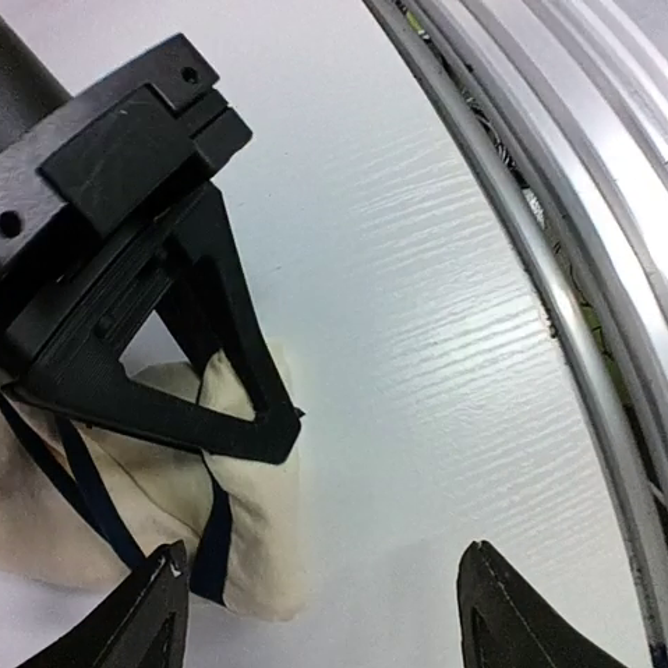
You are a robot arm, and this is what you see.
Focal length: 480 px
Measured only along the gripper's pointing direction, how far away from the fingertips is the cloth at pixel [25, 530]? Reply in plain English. In the pointing direction, the distance still to close between the jaws and the cloth at pixel [25, 530] is 4.0 cm.
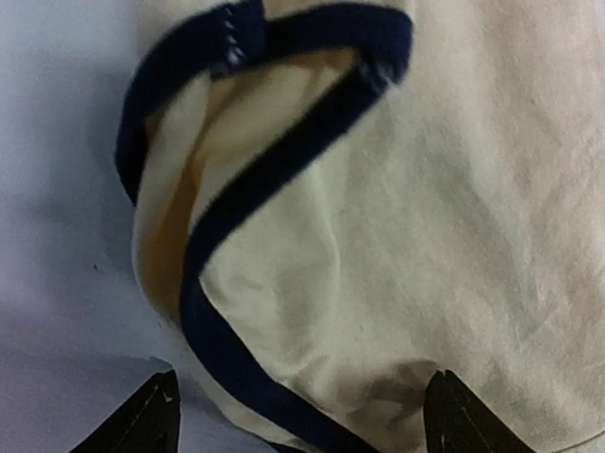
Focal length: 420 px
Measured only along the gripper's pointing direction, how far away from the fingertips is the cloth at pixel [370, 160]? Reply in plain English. In the pointing direction, the distance still to close between the jaws and the cloth at pixel [370, 160] is 2.4 cm.
